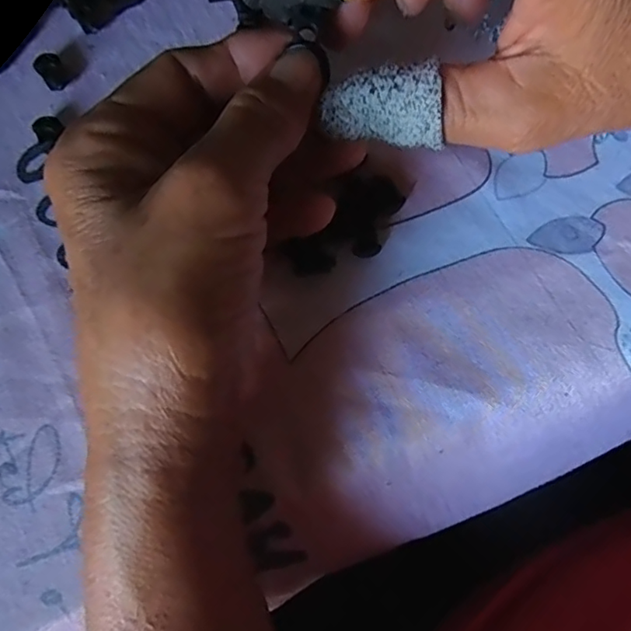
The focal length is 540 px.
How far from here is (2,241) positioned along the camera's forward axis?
214 millimetres

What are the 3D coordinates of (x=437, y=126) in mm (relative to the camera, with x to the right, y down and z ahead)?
(36, -56, 161)

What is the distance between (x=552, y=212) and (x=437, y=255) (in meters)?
0.05

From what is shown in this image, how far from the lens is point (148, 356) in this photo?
0.416 ft

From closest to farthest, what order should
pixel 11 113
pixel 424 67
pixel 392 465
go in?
pixel 424 67
pixel 392 465
pixel 11 113

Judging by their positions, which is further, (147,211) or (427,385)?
(427,385)

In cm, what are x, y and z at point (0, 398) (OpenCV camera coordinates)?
(-11.6, 3.0, 20.0)

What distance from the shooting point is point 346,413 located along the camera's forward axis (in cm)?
19.7

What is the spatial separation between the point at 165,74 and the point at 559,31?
112mm

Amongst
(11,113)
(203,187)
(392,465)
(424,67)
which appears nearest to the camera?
(203,187)

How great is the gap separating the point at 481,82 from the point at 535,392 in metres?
0.11

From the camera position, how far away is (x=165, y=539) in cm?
13.4

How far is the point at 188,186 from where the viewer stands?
0.13 metres

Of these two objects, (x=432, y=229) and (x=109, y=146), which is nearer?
(x=109, y=146)

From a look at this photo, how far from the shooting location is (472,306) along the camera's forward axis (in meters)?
0.21

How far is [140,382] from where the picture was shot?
0.13m

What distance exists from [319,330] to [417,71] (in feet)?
0.31

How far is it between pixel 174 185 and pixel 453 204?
12.1 cm

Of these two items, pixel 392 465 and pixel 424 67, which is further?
pixel 392 465

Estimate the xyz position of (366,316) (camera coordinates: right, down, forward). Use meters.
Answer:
(0.019, 0.000, 0.206)

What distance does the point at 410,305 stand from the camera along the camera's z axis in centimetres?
20.7

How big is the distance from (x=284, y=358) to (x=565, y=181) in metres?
0.13

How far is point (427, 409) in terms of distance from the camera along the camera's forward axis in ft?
0.65
